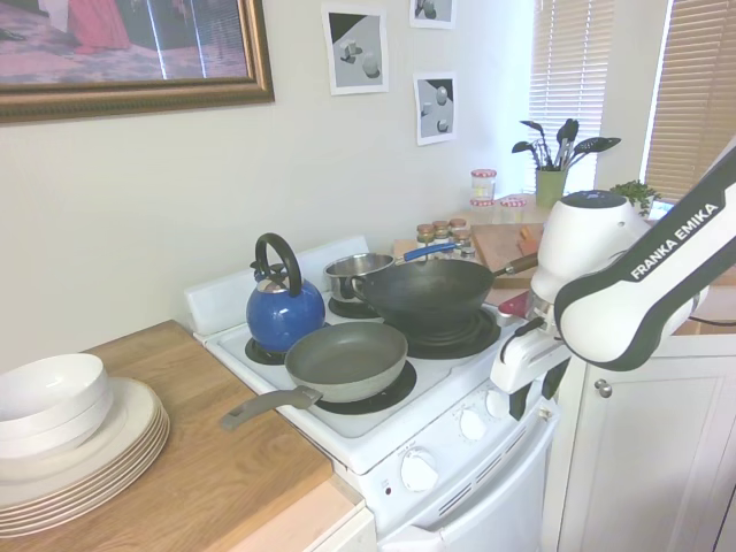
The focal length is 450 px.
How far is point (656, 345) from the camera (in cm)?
41.0
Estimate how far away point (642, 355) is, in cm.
41.1
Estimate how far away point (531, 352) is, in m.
0.572
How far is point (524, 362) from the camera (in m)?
0.575
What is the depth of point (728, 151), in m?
0.339
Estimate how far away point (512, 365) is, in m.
0.569
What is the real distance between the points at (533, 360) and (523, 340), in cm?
3.9
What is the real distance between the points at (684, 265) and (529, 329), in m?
0.225
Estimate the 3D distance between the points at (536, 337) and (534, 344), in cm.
1.2
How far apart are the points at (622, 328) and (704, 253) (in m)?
0.091
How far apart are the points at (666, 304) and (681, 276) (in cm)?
2.7
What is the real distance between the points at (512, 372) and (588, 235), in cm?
19.2
